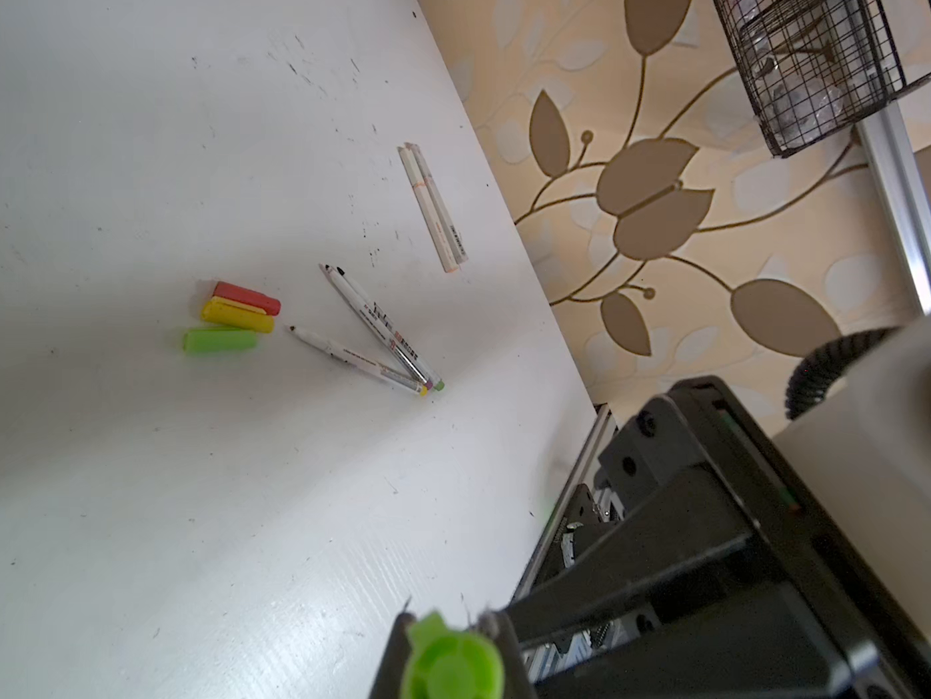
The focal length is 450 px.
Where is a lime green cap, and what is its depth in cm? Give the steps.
Position in the image: (450, 683)
Endpoints: (402, 675), (503, 687)
Size in the image = √((503 - 402)² + (687 - 675)²) = 102 px
Actual size ≈ 1.3 cm
Distance = focal length × actual size / size in the image = 450 × 1.3 / 102 = 5.7 cm
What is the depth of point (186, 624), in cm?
22.0
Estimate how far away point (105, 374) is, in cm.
22.3
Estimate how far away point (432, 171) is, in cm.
52.5
